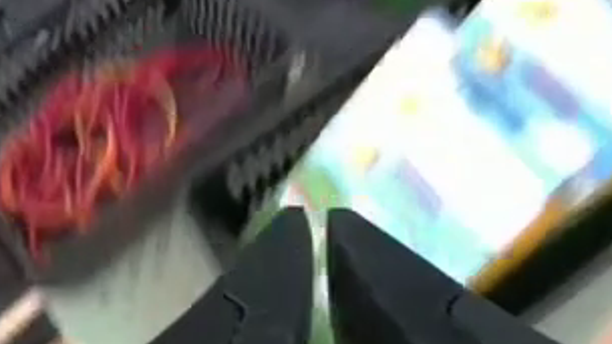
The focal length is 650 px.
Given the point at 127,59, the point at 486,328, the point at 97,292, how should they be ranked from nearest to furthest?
the point at 486,328 < the point at 97,292 < the point at 127,59

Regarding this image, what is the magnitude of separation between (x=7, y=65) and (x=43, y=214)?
0.231ft

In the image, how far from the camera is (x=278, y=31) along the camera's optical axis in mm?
262

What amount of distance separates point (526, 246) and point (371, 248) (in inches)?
5.59

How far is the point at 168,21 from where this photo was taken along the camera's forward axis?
0.33m

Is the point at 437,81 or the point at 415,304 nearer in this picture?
the point at 415,304

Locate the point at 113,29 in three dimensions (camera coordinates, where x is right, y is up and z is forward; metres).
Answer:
(-0.095, 0.071, 0.313)

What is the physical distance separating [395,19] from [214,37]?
0.10 meters

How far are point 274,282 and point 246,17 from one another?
216 millimetres

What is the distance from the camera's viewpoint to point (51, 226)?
289 mm

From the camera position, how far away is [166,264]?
279 millimetres

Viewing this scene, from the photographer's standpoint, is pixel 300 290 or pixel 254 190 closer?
pixel 300 290

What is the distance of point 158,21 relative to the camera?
0.33 meters

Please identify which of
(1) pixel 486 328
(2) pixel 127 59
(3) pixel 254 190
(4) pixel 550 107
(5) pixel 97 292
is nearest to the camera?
(1) pixel 486 328

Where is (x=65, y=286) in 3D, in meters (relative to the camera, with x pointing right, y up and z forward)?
(-0.098, -0.047, 0.262)

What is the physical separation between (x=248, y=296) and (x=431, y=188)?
16.0 centimetres

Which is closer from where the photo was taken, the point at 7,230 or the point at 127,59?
the point at 7,230

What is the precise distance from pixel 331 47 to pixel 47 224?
150 millimetres

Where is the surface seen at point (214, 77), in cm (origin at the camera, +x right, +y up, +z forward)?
(-4.5, 4.6, 31.0)

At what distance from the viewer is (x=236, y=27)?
29.0cm

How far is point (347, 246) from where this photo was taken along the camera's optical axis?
0.09 m

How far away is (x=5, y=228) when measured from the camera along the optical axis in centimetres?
28.8

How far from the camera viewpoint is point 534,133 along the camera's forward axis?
0.716ft
